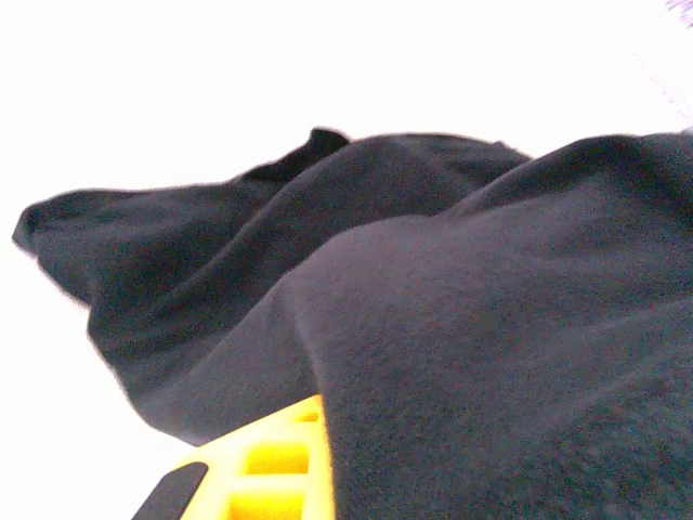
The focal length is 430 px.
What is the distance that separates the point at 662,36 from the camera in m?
0.553

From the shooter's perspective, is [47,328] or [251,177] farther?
[251,177]

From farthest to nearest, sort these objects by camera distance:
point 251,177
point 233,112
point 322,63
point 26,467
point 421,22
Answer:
1. point 421,22
2. point 322,63
3. point 233,112
4. point 251,177
5. point 26,467

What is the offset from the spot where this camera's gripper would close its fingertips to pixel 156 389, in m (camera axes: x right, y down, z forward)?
(-0.100, 0.034, 0.136)

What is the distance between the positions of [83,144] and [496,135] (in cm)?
35.7

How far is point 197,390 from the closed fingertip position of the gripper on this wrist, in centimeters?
13.0

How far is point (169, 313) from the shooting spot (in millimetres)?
252

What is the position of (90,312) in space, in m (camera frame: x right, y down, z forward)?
(-0.141, 0.028, 0.240)

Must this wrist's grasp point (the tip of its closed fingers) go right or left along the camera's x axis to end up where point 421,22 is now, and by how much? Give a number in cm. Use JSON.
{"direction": "right", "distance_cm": 8.9}

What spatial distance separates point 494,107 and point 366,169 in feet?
0.696

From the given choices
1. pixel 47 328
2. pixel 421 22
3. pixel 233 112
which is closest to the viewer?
pixel 47 328

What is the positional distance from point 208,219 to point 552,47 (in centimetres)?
47.4

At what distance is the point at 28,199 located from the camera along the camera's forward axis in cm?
27.4

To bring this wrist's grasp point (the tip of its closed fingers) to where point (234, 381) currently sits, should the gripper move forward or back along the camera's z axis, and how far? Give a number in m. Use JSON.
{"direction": "forward", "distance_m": 0.091}

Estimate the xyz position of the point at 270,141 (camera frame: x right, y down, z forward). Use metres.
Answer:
(-0.056, -0.098, 0.342)

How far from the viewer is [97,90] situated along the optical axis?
0.319 metres

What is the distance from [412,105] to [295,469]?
1.263 ft

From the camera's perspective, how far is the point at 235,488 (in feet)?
0.194

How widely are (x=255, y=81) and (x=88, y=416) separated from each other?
28.1 cm

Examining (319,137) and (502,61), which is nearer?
(319,137)

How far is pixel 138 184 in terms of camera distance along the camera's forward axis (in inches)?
11.73

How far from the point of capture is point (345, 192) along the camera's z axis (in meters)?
0.296

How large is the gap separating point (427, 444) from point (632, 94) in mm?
605

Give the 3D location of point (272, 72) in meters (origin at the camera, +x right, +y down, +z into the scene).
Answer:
(-0.059, -0.168, 0.373)

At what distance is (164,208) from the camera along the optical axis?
0.268 metres

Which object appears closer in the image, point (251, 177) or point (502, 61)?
point (251, 177)

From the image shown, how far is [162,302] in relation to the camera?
25.1 centimetres
